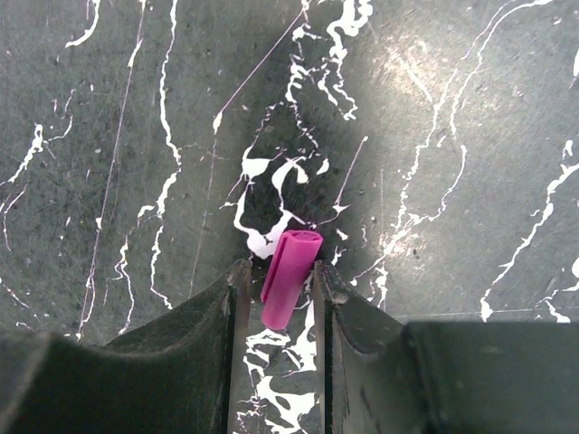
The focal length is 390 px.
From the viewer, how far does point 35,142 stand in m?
0.144

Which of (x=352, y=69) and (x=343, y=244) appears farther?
(x=343, y=244)

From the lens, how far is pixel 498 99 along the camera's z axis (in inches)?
4.85

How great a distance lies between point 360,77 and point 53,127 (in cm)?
10.8

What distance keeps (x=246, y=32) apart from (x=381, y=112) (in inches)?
1.96

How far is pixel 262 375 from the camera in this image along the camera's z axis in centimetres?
17.5

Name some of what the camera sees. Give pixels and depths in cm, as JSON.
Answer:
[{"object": "magenta pen cap", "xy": [289, 276], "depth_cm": 14.5}]

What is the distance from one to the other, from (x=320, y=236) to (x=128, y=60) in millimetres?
88

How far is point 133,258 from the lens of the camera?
158 millimetres

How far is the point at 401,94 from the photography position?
126 mm

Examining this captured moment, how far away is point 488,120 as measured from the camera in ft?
0.413

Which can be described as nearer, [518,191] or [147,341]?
[147,341]

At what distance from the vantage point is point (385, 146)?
13.2 cm

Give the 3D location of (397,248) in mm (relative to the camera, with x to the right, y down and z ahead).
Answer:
(41, 12, 146)

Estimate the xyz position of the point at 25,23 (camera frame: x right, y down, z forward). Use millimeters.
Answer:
(-85, -63, 129)

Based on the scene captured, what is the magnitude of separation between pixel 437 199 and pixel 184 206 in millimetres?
92

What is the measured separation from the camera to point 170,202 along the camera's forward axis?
0.148 meters
